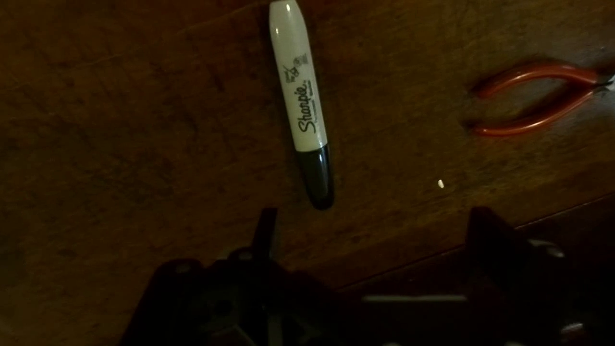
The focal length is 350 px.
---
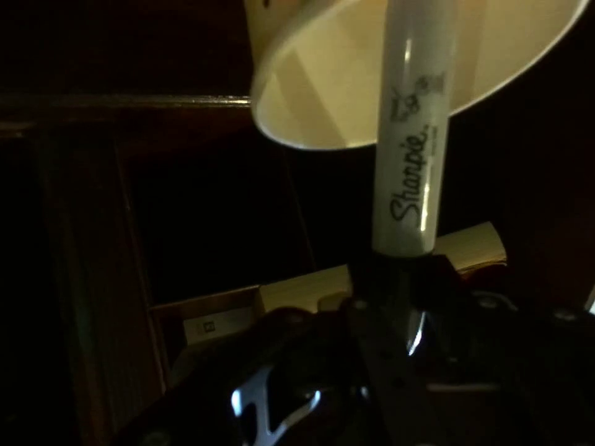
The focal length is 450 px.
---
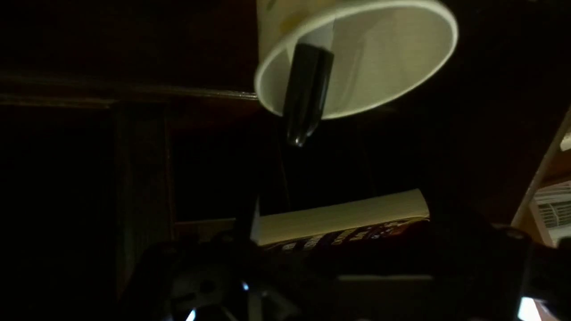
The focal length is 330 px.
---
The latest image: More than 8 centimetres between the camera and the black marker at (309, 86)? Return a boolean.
True
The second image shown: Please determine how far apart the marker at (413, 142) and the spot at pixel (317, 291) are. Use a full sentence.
The real-world distance between the marker at (413, 142) and the spot at pixel (317, 291) is approximately 20.2 centimetres.
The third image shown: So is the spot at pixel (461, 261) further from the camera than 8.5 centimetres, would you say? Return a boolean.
True
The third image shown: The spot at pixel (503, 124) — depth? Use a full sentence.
Measured from the camera, the spot at pixel (503, 124) is 37.6 centimetres away.
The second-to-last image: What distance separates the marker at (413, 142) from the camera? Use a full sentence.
The camera depth at the marker at (413, 142) is 13.7 centimetres.
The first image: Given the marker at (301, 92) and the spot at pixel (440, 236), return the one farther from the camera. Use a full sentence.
Checking the marker at (301, 92) against the spot at pixel (440, 236), the farther from the camera turns out to be the spot at pixel (440, 236).
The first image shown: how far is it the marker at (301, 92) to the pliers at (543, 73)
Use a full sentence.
The Euclidean distance from the marker at (301, 92) to the pliers at (543, 73) measures 15.6 centimetres.
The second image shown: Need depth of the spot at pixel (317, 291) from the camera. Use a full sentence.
Measured from the camera, the spot at pixel (317, 291) is 32.3 centimetres away.
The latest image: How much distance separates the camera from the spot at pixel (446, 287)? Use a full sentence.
From the lens, the spot at pixel (446, 287) is about 9.3 centimetres away.
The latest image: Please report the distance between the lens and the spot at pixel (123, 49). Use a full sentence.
The camera's distance to the spot at pixel (123, 49) comes out to 26.6 centimetres.
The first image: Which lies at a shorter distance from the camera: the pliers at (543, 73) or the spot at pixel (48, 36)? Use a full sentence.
Between the pliers at (543, 73) and the spot at pixel (48, 36), the one that comes first in depth is the spot at pixel (48, 36).
